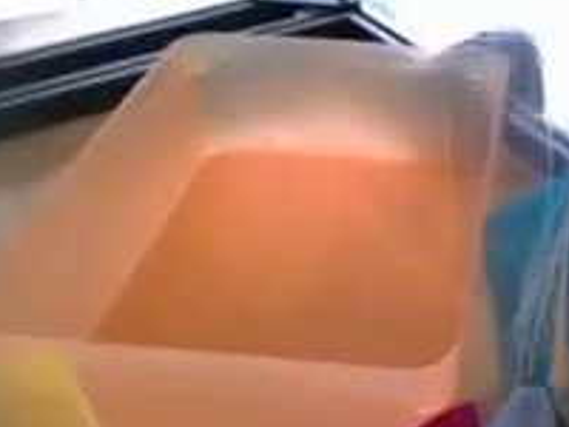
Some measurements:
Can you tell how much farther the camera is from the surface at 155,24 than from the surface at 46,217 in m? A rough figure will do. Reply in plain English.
Around 0.27 m deeper.
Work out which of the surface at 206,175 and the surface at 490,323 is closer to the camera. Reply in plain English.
That's the surface at 490,323.
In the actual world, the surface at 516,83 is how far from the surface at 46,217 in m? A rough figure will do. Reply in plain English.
Approximately 0.25 m.
